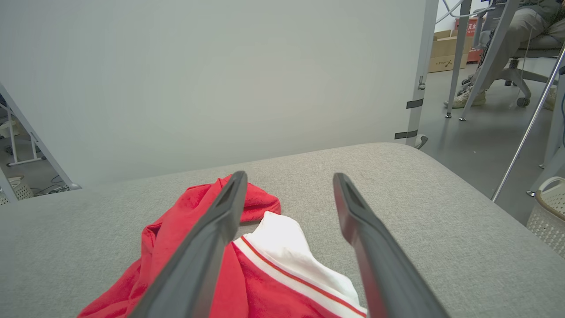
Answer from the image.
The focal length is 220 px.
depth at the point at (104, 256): 285 millimeters.
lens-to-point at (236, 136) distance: 657 millimeters.
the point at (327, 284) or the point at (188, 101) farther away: The point at (188, 101).
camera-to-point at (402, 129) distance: 636 millimeters.
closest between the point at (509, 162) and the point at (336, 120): The point at (336, 120).
